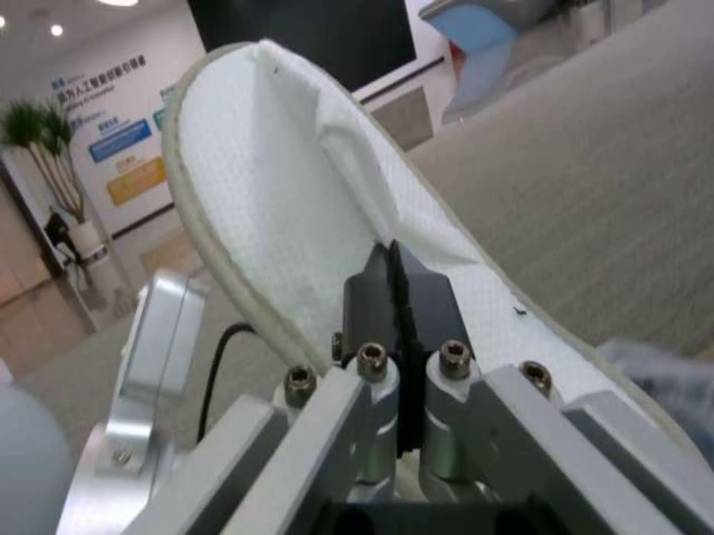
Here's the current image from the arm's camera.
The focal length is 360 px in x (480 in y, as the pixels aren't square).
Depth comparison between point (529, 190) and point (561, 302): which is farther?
Point (529, 190).
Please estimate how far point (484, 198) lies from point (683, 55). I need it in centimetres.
Approx. 135 cm.
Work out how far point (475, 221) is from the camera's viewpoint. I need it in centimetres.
Approx. 133 cm.
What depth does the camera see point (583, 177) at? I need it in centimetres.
Approx. 126 cm.
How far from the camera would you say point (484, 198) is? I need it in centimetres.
Approx. 146 cm.
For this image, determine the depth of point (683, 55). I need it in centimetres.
Approx. 181 cm.
